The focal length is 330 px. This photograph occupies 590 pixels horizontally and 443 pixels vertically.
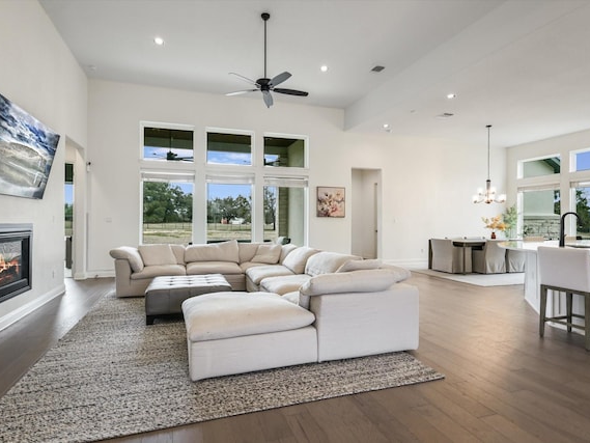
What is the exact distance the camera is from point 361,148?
8548mm

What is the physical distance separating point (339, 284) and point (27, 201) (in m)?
3.97

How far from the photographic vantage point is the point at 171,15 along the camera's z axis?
441 centimetres

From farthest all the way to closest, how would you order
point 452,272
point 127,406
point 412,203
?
point 412,203 > point 452,272 > point 127,406

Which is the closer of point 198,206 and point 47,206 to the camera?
point 47,206

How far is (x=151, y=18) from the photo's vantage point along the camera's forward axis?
4.48 metres

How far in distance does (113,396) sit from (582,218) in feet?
33.1

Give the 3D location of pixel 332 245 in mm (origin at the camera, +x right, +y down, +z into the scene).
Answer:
(914, 588, 8262)

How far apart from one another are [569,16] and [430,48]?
78.0 inches

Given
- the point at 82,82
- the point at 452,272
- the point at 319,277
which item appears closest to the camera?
the point at 319,277

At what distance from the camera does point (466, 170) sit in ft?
31.2

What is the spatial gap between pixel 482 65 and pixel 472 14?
27.3 inches

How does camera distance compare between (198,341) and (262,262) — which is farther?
(262,262)

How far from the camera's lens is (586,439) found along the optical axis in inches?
69.7

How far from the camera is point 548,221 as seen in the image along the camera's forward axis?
9.11 metres

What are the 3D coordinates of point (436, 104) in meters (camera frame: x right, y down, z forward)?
(2.64, -2.19, 6.34)

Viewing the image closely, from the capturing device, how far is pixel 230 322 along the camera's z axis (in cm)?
234

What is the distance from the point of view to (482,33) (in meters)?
4.49

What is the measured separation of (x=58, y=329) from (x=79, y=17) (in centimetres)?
410

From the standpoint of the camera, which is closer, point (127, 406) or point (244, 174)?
point (127, 406)

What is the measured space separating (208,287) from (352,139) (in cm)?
597

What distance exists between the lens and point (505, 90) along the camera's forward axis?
5.62 metres

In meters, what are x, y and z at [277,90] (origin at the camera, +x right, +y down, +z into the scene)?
(-0.26, -1.92, 4.91)
